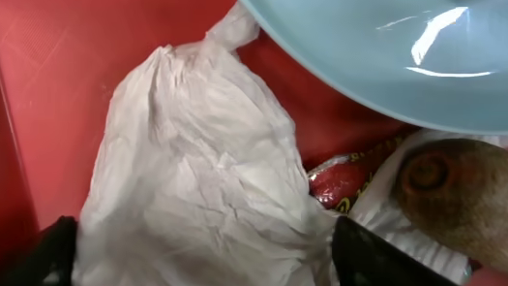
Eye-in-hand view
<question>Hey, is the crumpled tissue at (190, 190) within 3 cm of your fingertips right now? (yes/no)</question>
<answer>Yes</answer>
